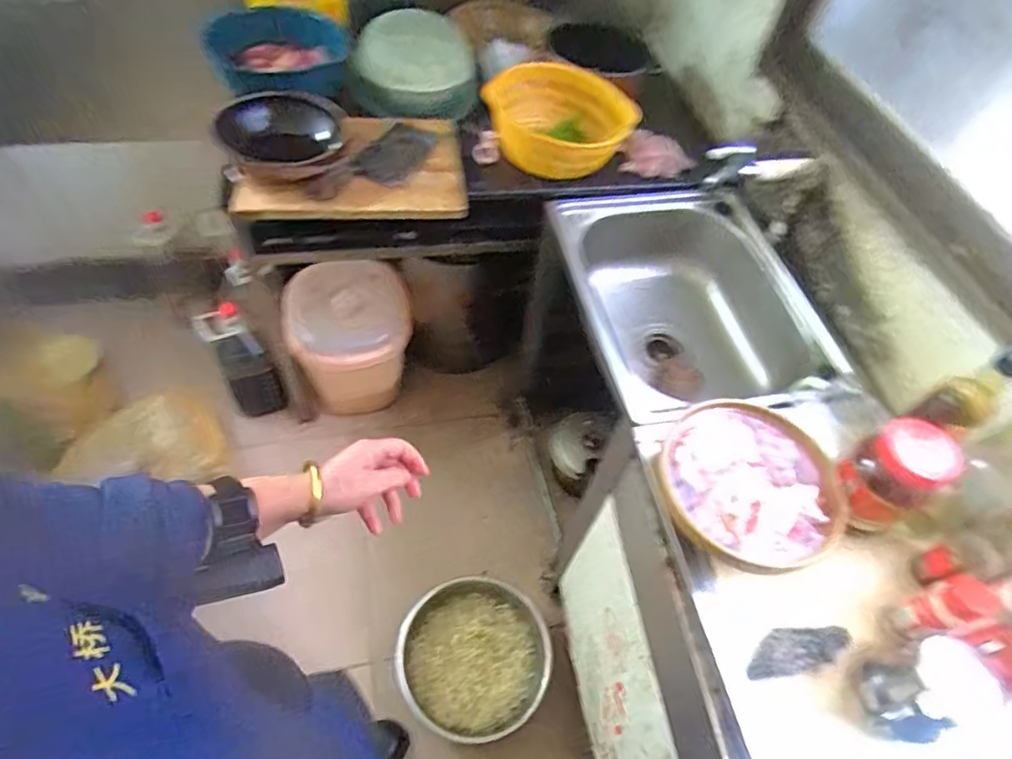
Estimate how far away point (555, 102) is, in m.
1.042
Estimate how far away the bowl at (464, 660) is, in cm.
127.8
